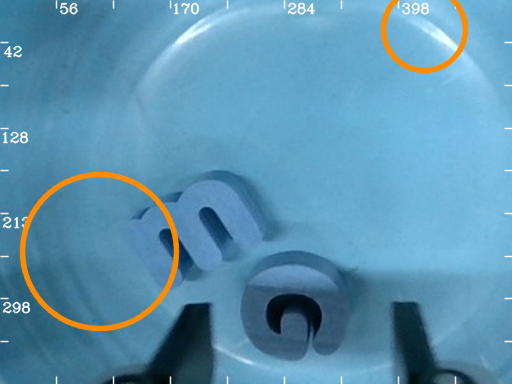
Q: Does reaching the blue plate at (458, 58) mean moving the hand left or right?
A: right
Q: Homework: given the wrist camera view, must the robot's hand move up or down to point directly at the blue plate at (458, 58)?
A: up
